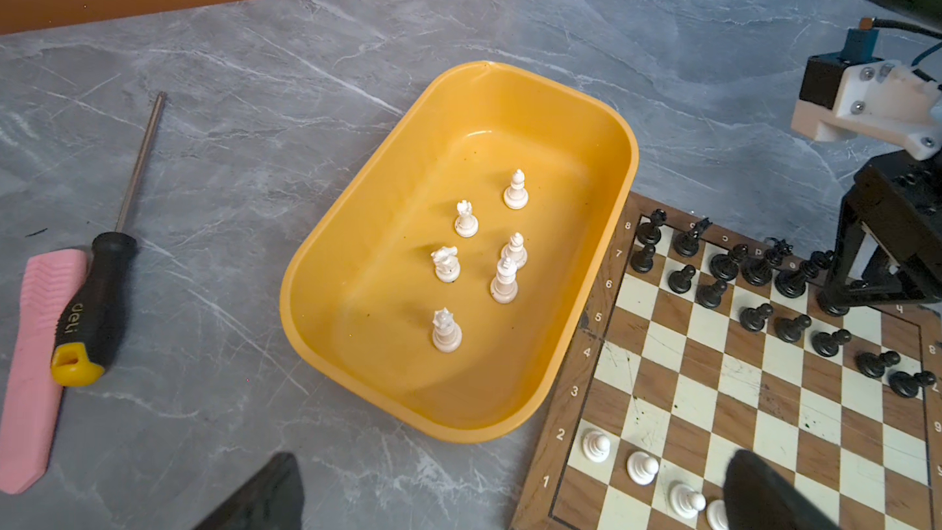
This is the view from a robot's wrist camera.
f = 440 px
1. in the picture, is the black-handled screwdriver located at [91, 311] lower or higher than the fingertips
The black-handled screwdriver located at [91, 311] is higher in the picture.
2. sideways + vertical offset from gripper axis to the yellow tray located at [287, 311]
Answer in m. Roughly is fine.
It's 0.12 metres left and 0.06 metres down in the gripper's frame.
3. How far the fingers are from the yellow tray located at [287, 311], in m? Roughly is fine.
About 0.19 metres.
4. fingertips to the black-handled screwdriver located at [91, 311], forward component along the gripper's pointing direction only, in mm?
Around 165 millimetres forward.
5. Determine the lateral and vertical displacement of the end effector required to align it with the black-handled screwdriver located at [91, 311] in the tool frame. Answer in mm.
Move 263 millimetres left and 79 millimetres down.
